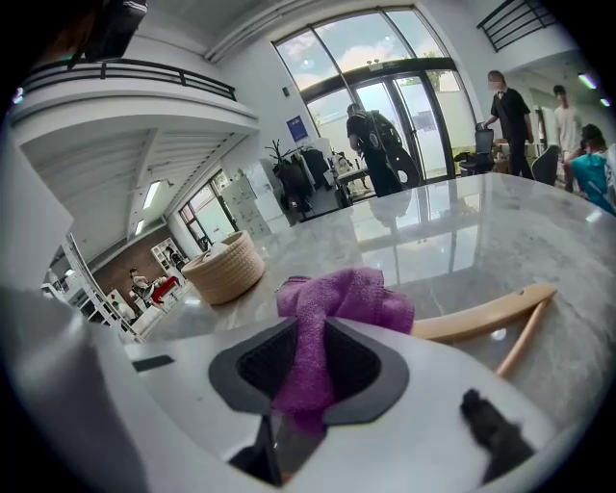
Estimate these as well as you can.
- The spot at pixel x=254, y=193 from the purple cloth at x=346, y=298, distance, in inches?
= 124.5
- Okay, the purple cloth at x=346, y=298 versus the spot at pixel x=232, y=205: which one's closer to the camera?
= purple cloth at x=346, y=298
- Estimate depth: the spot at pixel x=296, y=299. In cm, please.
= 11.4
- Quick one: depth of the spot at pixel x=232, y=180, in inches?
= 110.6
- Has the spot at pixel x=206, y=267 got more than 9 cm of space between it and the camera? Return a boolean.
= True
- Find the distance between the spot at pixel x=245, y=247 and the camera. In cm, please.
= 25.0
